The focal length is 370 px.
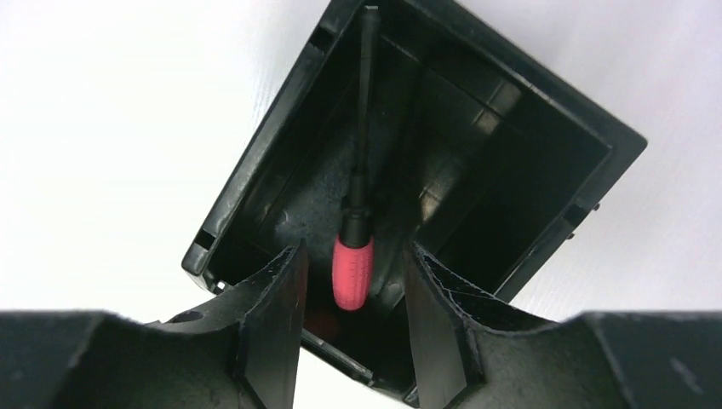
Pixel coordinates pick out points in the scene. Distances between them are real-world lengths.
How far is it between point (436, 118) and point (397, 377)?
14.1 centimetres

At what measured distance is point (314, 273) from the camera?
9.23 inches

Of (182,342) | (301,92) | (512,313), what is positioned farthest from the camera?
(301,92)

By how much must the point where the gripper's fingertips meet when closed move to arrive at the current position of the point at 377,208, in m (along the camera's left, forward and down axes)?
(-0.013, 0.073, -0.015)

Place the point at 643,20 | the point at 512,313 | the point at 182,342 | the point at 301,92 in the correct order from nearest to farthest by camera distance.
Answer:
the point at 182,342
the point at 512,313
the point at 301,92
the point at 643,20

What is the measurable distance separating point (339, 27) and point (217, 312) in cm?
10.2

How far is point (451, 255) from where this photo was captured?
217 millimetres

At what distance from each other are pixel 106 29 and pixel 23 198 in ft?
0.40

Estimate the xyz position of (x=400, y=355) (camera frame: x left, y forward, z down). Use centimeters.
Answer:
(-2.3, 20.4, 8.3)

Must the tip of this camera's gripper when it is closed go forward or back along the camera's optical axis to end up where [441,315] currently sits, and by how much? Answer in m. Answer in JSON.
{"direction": "back", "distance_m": 0.074}

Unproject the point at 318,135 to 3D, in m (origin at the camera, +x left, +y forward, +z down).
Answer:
(0.024, 0.212, -0.041)

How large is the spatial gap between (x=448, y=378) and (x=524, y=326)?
1.7cm

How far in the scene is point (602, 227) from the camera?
21.7 cm

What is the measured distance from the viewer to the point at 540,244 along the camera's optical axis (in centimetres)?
14.2

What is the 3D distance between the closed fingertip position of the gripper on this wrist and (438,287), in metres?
0.06

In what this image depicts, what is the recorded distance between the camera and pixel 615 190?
21.1 cm

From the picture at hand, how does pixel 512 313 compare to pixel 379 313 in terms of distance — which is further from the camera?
pixel 379 313

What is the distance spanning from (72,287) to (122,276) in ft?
0.12

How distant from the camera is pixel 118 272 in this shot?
243mm

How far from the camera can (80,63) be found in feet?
0.69

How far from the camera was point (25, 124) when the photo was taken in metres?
0.22

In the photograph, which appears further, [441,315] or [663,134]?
[663,134]

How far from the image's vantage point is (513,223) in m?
0.17

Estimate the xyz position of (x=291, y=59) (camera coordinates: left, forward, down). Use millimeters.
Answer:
(37, 204, -81)

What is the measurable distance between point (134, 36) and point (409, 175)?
0.17 metres

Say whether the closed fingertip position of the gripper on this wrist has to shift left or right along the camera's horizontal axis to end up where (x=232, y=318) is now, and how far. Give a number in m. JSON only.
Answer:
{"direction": "left", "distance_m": 0.023}

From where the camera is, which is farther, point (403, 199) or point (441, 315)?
point (403, 199)
